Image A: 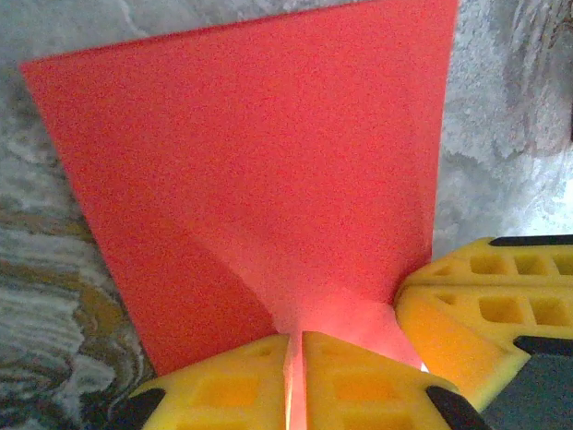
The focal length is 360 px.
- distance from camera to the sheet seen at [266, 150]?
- about 68mm
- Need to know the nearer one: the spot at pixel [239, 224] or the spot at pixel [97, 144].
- the spot at pixel [97, 144]
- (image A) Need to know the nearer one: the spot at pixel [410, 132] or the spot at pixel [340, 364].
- the spot at pixel [340, 364]
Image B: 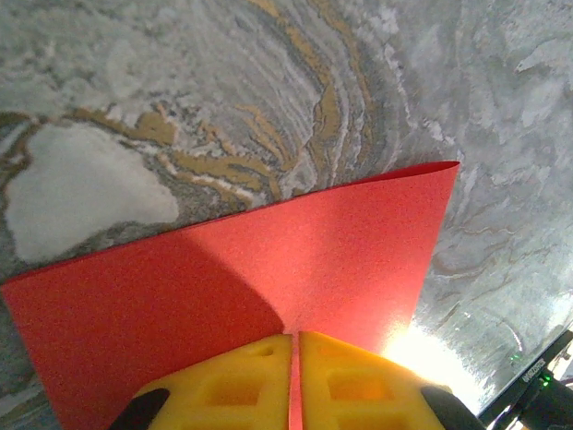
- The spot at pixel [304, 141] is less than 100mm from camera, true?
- yep
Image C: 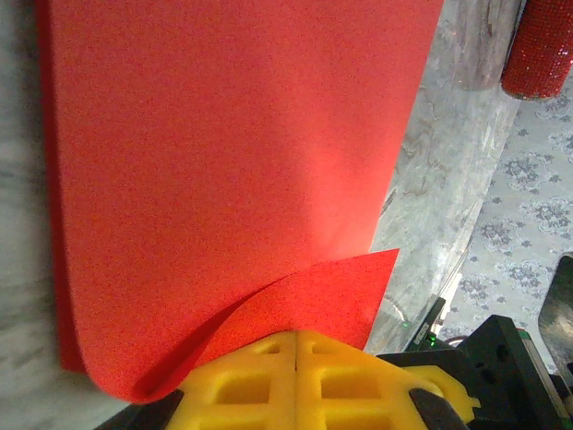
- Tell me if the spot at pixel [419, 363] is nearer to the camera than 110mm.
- nope
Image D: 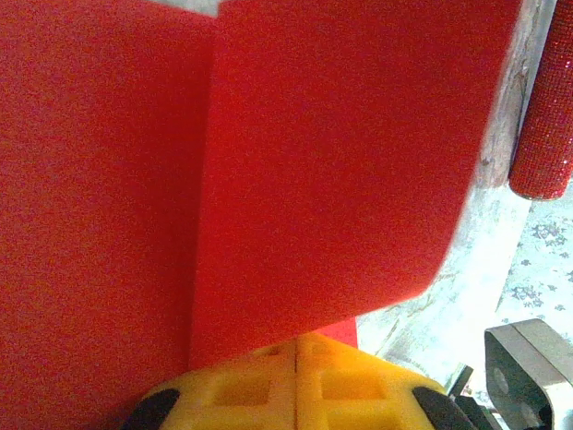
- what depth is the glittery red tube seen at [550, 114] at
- about 240mm
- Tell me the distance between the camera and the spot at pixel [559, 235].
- about 578mm
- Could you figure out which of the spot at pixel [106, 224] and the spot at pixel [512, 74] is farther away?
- the spot at pixel [512, 74]
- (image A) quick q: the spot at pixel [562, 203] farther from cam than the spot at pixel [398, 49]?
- yep
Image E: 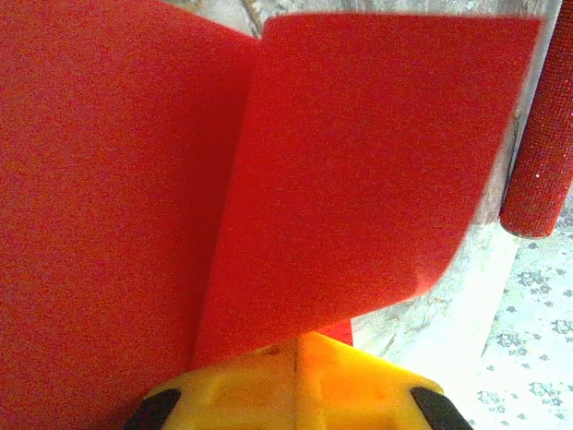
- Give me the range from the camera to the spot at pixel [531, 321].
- about 604mm
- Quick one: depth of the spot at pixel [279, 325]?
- about 70mm
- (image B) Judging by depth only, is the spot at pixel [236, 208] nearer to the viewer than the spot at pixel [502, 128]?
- yep
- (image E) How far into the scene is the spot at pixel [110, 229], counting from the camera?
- about 50mm
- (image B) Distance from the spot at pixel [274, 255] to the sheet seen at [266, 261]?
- about 2mm
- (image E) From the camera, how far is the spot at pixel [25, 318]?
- about 45mm
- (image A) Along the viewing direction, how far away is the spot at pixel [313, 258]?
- about 88mm
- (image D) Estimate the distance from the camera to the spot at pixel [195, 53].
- about 51mm
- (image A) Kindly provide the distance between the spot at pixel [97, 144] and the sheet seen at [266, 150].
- about 29mm
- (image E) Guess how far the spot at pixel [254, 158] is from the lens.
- about 63mm
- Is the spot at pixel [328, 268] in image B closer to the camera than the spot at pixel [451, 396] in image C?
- yep
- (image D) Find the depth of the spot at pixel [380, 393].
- about 63mm
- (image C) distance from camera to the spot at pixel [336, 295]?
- about 108mm
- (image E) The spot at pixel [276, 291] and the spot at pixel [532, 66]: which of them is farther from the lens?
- the spot at pixel [532, 66]
